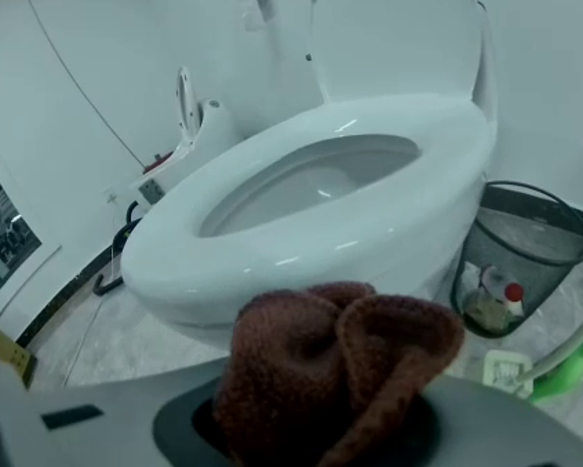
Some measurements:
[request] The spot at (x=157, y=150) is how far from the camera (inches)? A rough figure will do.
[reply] Roughly 56 in.
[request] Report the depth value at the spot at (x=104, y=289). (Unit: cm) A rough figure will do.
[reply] The depth is 97 cm.
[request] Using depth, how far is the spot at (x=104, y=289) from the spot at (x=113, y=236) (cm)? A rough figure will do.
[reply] Looks like 57 cm.
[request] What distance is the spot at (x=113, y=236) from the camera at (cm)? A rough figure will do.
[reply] 136 cm or so.
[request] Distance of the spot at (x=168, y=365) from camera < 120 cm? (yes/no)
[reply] yes
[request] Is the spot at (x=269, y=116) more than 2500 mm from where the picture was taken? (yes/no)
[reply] no
